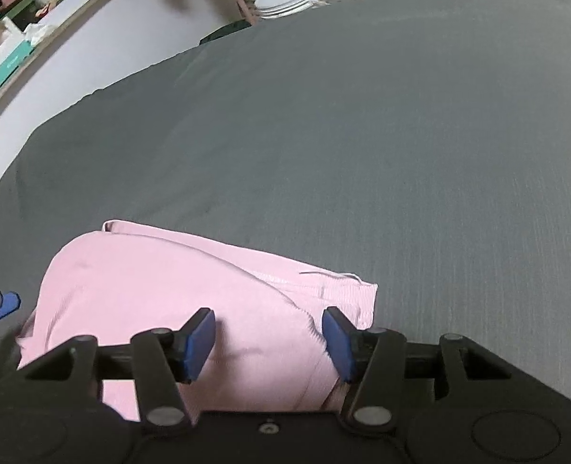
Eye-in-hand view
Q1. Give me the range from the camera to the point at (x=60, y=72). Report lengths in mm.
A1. 773 millimetres

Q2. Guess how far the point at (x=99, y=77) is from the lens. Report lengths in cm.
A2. 90 centimetres

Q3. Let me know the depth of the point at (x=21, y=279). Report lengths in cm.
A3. 35 centimetres

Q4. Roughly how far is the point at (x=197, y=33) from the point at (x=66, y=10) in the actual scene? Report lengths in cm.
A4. 61 centimetres

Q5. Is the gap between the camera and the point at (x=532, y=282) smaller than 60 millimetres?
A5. Nope

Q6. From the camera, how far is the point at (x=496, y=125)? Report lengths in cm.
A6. 19 centimetres

